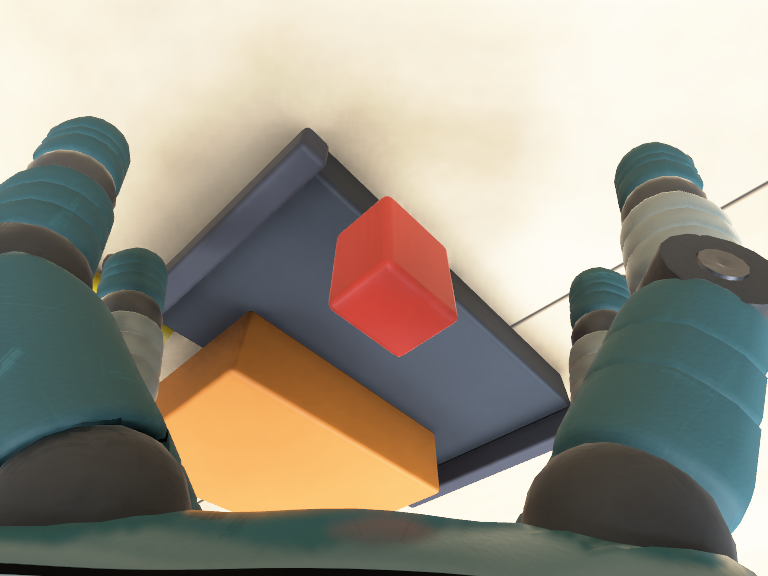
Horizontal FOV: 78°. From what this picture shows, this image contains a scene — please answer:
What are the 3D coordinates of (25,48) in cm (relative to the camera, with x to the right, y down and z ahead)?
(-11.4, -7.6, 15.1)

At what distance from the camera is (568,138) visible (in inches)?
6.69

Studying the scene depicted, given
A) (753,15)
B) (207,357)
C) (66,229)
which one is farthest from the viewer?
(207,357)

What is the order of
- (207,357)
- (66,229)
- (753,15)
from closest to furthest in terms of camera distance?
(66,229)
(753,15)
(207,357)

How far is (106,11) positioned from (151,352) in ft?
0.36

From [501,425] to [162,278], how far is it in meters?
0.18

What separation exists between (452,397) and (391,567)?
20.3 cm

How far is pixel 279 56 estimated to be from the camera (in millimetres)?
153

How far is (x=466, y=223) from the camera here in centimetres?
19.3

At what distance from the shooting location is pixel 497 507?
350 millimetres

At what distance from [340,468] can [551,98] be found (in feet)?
0.56

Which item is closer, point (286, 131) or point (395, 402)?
point (286, 131)

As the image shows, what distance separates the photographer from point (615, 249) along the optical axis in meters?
0.20

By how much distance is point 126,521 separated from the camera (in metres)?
0.04

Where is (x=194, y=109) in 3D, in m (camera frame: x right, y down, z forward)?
(-0.065, -0.061, 0.164)

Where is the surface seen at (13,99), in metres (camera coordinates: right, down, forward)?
(-0.126, -0.064, 0.162)

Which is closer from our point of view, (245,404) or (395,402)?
(245,404)

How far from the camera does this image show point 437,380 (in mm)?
222

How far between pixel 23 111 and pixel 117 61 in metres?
0.04

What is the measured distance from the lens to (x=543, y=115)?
0.17 m

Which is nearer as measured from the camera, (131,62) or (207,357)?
(131,62)

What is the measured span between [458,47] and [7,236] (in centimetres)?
13.3

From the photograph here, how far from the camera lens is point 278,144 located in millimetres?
172
